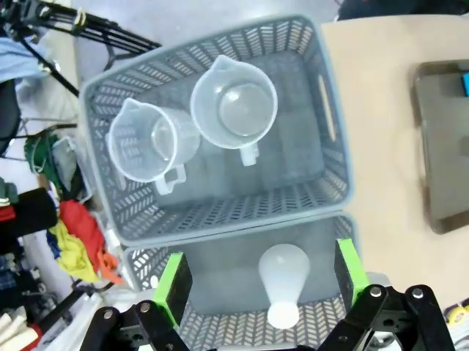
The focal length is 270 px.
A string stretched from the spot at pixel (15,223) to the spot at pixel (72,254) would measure 45 centimetres.
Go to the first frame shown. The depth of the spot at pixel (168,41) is 126 centimetres.
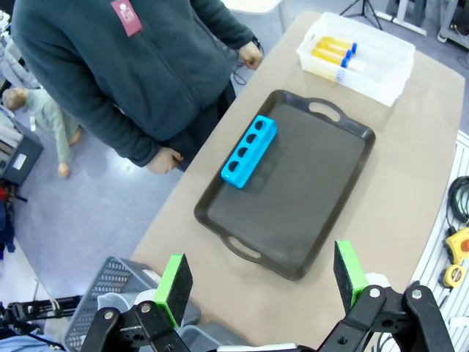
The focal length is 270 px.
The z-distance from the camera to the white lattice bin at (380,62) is 65 centimetres.
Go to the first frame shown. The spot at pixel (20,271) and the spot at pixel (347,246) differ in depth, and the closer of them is the spot at pixel (347,246).
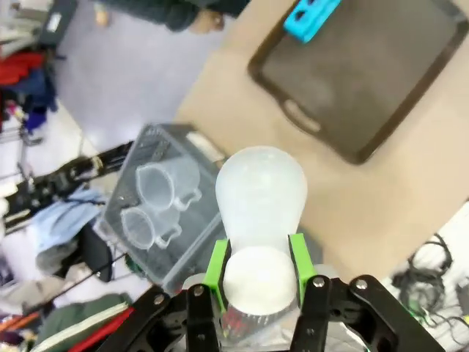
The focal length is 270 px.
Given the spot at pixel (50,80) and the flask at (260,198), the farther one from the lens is the spot at pixel (50,80).
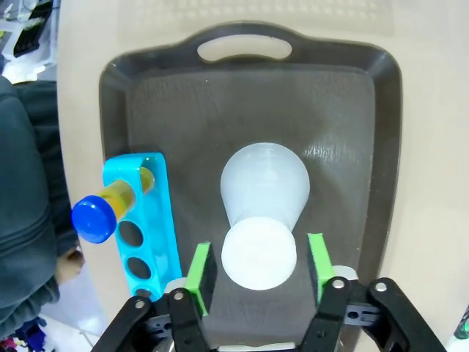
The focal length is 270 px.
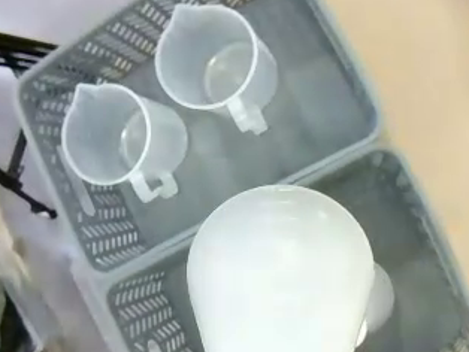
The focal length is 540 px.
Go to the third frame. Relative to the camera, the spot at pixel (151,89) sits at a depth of 169 centimetres.
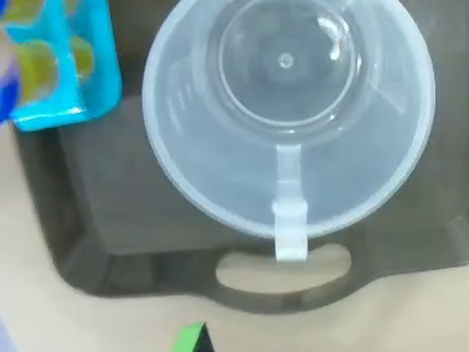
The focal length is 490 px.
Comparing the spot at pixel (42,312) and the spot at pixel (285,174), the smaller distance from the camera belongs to the spot at pixel (285,174).
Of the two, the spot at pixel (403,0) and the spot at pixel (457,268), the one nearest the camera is the spot at pixel (403,0).
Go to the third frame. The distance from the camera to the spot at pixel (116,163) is 127 centimetres.
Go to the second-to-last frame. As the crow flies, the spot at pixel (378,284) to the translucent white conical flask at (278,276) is 35 centimetres.
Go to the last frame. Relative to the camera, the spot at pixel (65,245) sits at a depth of 30 centimetres.
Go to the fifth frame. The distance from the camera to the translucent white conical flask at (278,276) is 18 centimetres.
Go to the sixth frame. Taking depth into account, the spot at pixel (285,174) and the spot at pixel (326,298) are 10 centimetres apart.
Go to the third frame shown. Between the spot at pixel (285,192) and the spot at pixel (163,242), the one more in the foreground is the spot at pixel (285,192).
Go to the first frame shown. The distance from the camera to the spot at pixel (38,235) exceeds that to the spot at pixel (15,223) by 77 centimetres.
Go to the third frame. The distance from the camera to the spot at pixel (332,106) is 46 centimetres.
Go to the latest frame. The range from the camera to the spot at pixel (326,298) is 28 centimetres.
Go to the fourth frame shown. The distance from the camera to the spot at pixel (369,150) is 24 centimetres.
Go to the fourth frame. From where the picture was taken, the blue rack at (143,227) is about 23 centimetres away.
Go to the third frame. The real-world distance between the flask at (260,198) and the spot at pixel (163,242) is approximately 46 centimetres.
